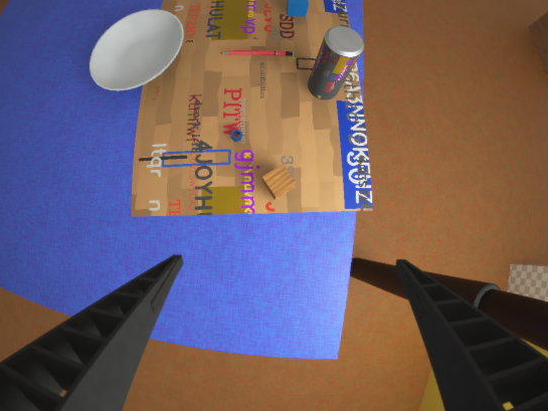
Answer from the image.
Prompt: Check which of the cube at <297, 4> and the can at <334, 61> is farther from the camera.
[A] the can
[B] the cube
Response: B

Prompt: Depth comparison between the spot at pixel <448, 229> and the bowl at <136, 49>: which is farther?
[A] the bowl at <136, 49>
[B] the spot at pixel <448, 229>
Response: B

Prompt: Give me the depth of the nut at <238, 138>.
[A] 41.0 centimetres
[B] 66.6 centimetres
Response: A

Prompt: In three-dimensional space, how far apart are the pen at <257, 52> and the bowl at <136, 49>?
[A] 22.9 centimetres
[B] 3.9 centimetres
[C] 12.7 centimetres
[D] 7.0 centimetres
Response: A

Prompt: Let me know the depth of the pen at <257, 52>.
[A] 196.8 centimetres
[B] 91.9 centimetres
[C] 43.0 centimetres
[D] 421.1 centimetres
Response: C

